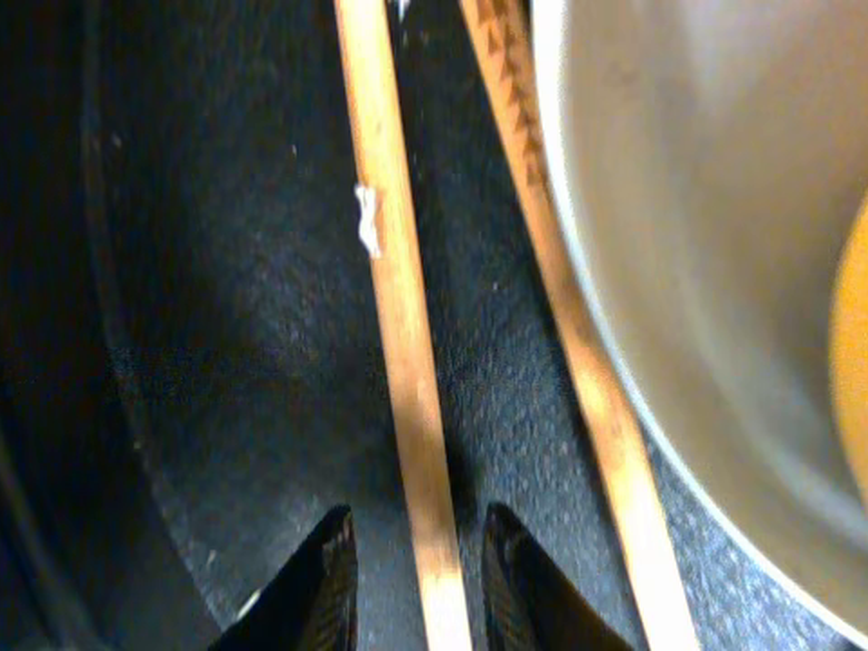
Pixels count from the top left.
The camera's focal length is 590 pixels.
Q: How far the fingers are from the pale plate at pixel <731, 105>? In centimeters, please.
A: 7.6 cm.
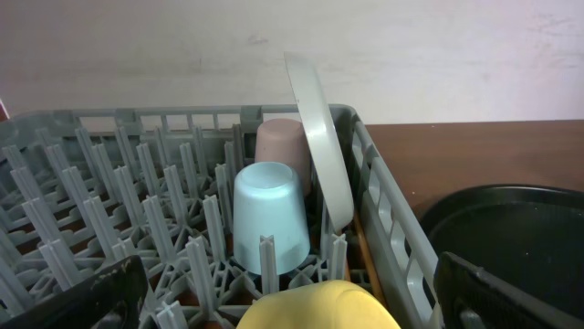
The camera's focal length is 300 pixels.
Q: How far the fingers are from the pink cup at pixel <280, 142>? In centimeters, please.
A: 24.3 cm.
